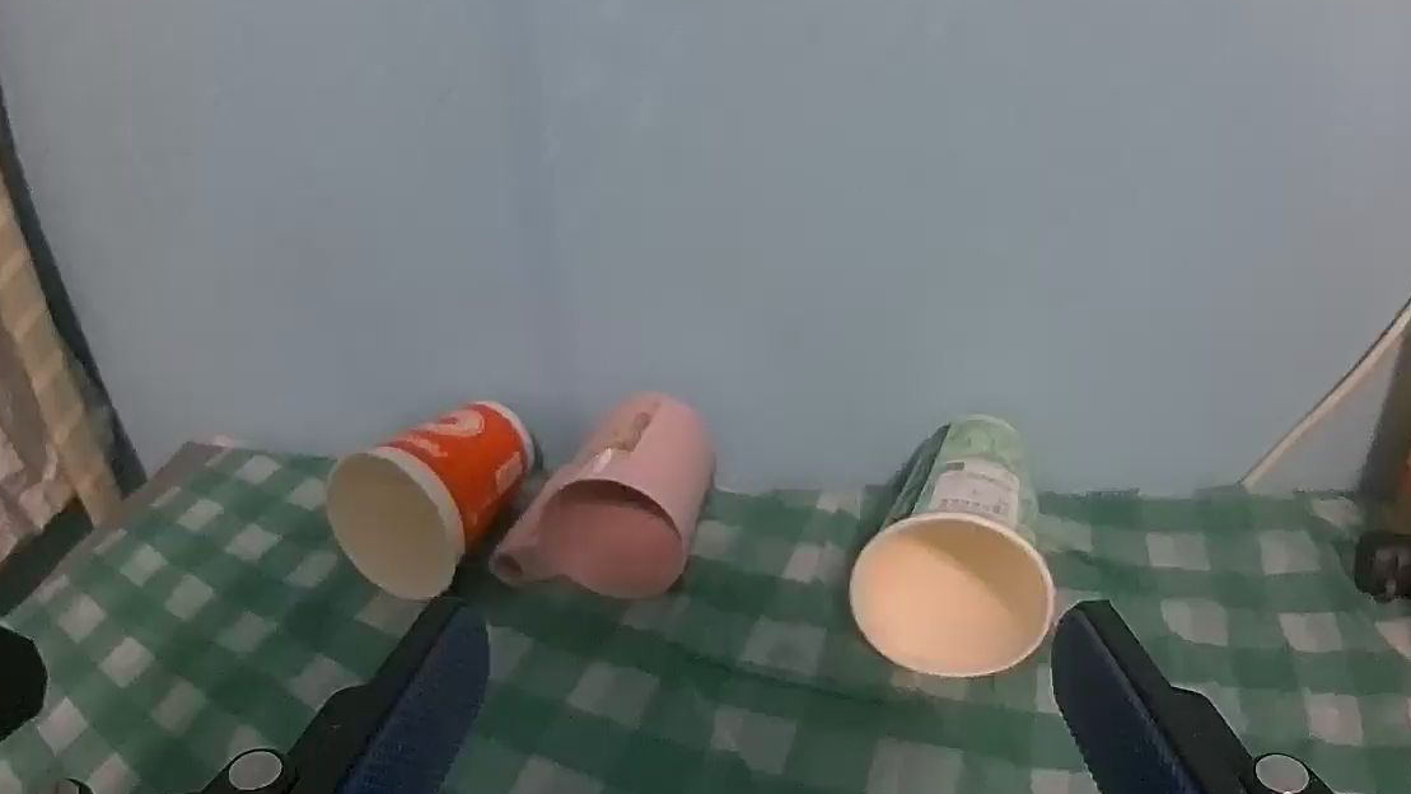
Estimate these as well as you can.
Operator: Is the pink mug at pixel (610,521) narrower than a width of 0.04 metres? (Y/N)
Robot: N.
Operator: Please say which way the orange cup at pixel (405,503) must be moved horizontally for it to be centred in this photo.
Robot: right
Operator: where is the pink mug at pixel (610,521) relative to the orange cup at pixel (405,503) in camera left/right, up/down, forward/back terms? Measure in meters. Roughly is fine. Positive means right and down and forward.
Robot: [0.10, 0.01, 0.05]
